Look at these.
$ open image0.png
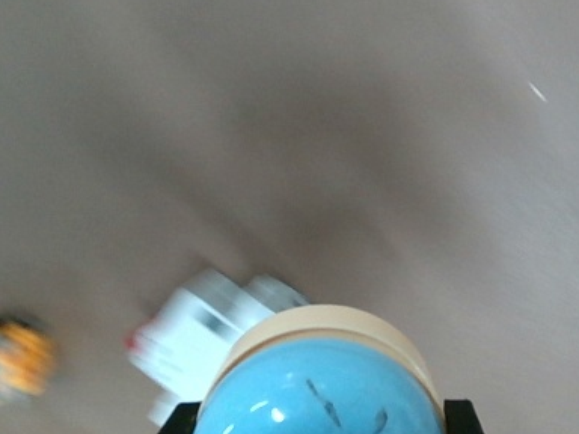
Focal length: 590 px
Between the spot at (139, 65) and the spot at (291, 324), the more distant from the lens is the spot at (139, 65).
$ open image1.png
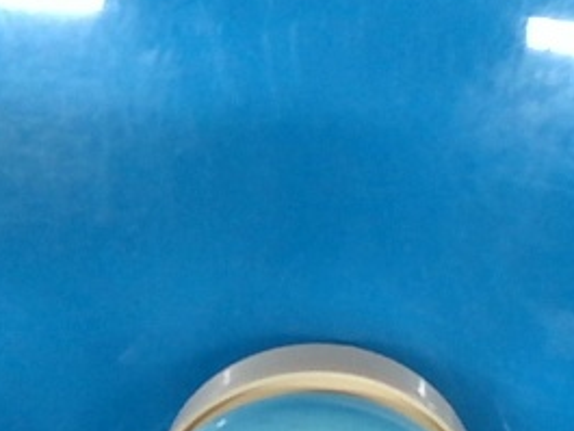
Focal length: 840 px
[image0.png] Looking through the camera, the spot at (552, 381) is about 25.8 cm away.
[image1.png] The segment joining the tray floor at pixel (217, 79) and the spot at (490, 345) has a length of 7.1 cm.
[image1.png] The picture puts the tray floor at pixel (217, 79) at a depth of 15.6 cm.
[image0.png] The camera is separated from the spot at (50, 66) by 29.1 cm.
